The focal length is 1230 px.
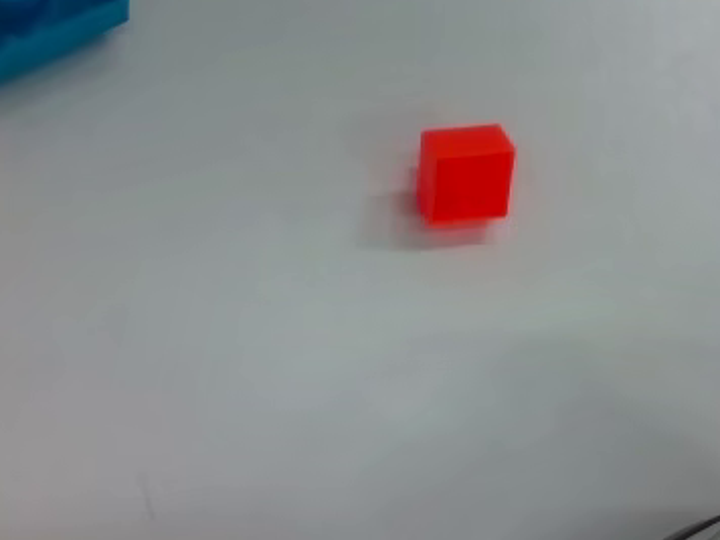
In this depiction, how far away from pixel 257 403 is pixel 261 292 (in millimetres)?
21

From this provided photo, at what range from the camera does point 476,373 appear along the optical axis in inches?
8.95

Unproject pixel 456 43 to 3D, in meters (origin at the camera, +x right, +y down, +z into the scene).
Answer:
(0.019, -0.046, 0.248)

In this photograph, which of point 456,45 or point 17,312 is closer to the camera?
point 17,312

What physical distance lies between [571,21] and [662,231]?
0.05m

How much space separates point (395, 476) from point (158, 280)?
5.5 centimetres

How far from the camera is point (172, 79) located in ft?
0.77

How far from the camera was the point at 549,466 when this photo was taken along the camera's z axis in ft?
0.73

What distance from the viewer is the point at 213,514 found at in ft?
0.69

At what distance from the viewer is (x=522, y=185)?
241 millimetres

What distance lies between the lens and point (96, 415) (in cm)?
21.3

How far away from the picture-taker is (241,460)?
215 mm

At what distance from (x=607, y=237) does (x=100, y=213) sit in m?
0.10

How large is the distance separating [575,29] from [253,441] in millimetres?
109

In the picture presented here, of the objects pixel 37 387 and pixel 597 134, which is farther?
pixel 597 134

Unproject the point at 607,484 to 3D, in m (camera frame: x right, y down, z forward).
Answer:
(0.045, 0.039, 0.225)

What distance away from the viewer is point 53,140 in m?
0.23

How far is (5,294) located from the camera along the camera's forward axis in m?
0.22

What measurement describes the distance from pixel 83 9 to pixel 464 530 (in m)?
0.12

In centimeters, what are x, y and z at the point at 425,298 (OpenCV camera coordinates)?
(1.2, 0.5, 23.0)
